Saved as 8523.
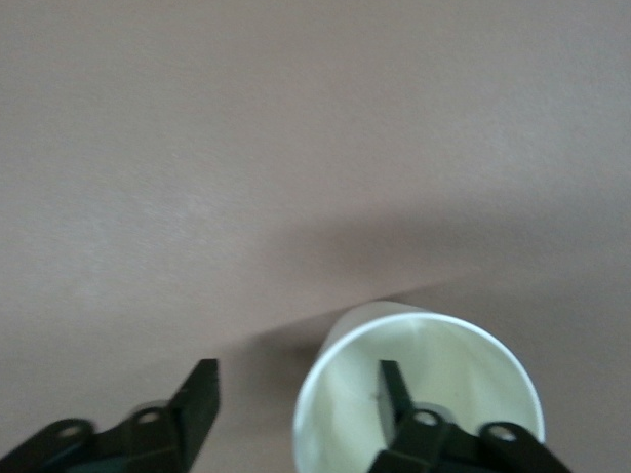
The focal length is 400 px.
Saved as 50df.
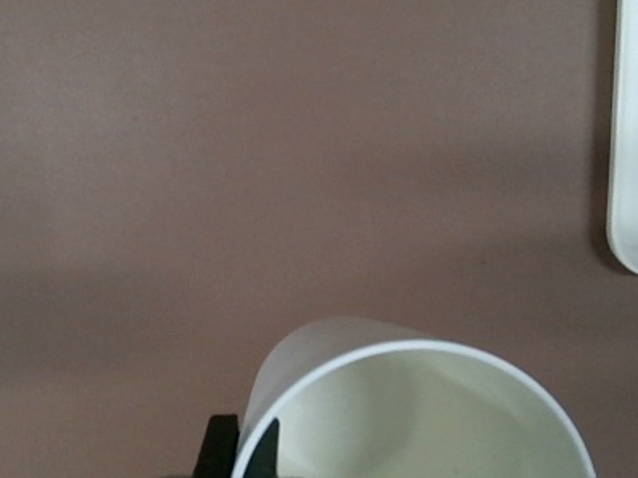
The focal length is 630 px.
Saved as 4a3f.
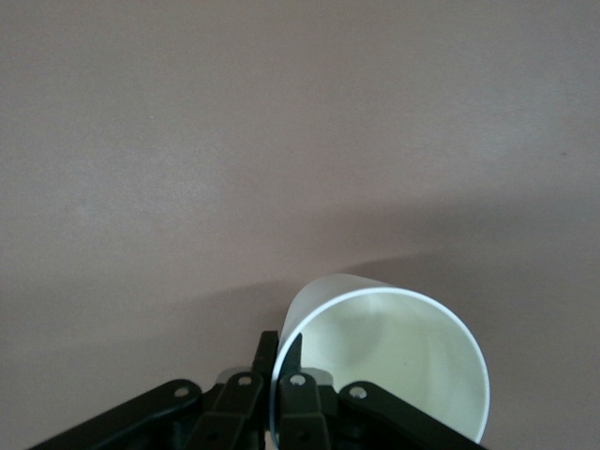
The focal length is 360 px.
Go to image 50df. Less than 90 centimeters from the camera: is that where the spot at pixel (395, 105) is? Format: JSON {"answer": true}
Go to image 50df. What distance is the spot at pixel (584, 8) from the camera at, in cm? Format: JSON {"answer_cm": 39.1}
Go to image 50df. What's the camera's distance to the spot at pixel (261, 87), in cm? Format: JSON {"answer_cm": 39.1}
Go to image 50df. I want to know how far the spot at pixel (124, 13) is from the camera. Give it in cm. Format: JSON {"answer_cm": 37.9}
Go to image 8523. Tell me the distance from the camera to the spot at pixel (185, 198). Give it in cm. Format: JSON {"answer_cm": 20.1}
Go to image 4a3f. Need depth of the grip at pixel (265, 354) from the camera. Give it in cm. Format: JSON {"answer_cm": 14.0}
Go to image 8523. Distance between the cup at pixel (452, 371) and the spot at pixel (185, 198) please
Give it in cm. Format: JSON {"answer_cm": 15.5}
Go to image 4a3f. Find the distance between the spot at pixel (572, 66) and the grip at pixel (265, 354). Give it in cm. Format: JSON {"answer_cm": 28.4}
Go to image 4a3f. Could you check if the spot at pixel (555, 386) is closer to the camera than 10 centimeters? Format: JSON {"answer": false}
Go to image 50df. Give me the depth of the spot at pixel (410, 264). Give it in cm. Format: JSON {"answer_cm": 41.4}
